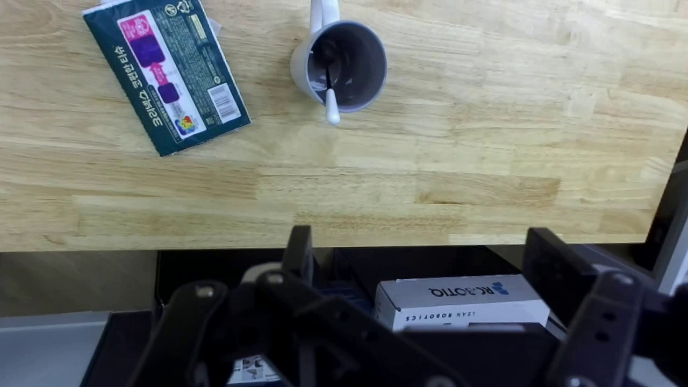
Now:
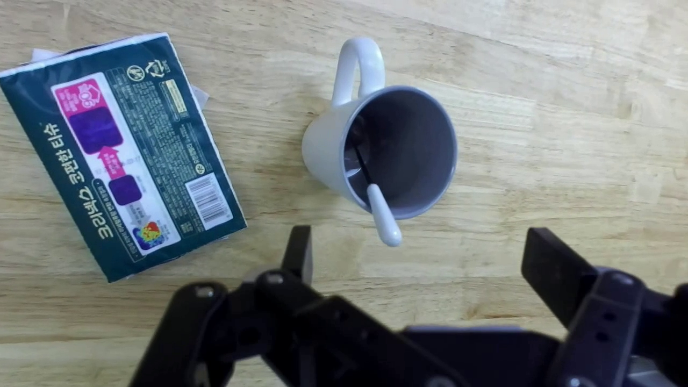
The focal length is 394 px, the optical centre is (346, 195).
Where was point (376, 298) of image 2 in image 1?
[348, 182]
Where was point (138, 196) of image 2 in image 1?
[177, 98]
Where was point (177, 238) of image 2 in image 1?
[204, 128]
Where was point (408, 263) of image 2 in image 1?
[373, 157]
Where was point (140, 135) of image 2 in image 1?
[176, 54]
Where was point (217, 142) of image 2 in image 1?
[228, 61]
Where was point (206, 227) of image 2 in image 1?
[223, 121]
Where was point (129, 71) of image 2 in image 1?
[166, 8]
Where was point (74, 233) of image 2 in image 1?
[136, 123]
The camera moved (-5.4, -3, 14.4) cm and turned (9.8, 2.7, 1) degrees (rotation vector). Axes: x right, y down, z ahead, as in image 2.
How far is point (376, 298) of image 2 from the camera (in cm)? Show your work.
Match in image 1: (348, 182)
Lens distortion: small
Corrected for the turn = (348, 182) rotated by (-9.8, -2.7, -1) degrees = (330, 250)
Disparity in y = 250 - 298 = -48 px
Pixels from centre = 250 - 195 = 55 px
Depth = (focal length · move down - pixels from centre · move ahead) / disparity = (394 · (-3) - 55 · 14.4) / (-48) = (-1182 - 792) / (-48) = -1974 / (-48) = 41.1 cm
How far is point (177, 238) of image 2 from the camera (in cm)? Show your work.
Match in image 1: (204, 128)
Lens distortion: small
Corrected for the turn = (204, 128) rotated by (-9.8, -2.7, -1) degrees = (184, 198)
Disparity in y = 198 - 238 = -40 px
Pixels from centre = 198 - 195 = 3 px
Depth = (focal length · move down - pixels from centre · move ahead) / disparity = (394 · (-3) - 3 · 14.4) / (-40) = (-1182 - 43.2) / (-40) = -1225.2 / (-40) = 30.6 cm
